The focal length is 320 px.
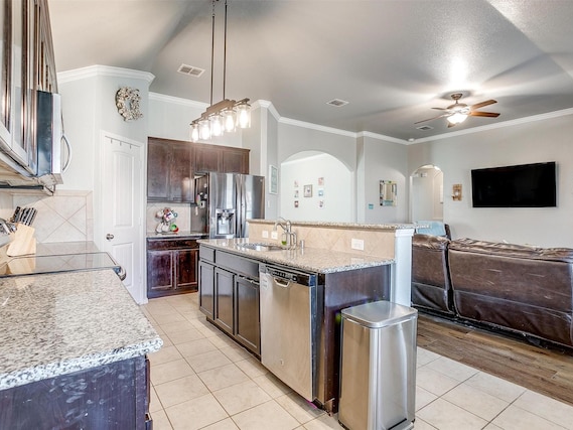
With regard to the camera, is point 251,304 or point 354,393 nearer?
point 354,393

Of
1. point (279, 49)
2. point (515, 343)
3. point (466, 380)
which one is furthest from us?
point (279, 49)

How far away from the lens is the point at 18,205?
3.25m

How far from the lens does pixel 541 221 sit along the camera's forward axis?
551 centimetres

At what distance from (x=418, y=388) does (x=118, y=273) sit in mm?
2187

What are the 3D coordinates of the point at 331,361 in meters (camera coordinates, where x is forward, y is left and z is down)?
(1.96, -0.28, 0.91)

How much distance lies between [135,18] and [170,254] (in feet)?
9.61

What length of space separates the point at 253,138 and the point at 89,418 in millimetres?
5081

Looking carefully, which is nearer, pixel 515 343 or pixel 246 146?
pixel 515 343

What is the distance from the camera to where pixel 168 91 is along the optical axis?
4804mm

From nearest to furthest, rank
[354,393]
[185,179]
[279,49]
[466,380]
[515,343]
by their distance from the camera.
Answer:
[354,393], [466,380], [515,343], [279,49], [185,179]

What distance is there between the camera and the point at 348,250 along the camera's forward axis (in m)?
2.57

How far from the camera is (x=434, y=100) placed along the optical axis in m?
4.95

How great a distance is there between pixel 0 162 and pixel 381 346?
180 cm

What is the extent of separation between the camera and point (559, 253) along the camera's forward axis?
271 centimetres

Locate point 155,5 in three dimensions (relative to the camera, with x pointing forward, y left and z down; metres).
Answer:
(2.61, 1.08, -1.72)

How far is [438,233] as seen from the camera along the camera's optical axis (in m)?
6.45

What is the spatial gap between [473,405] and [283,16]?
3472 millimetres

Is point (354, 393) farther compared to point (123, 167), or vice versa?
point (123, 167)

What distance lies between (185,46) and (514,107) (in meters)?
5.12

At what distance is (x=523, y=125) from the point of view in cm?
576

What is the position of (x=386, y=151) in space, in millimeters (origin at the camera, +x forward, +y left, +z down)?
(7348, -2329, -1480)

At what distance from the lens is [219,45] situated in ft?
11.6
